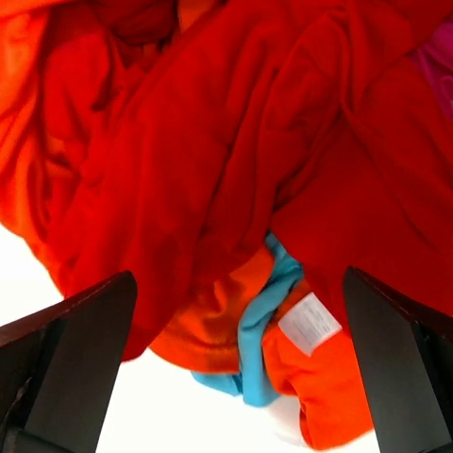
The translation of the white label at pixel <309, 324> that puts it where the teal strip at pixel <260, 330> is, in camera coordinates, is 3 cm to the left, 1 cm down and 1 cm forward.
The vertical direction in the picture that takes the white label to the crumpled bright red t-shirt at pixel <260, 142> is up.
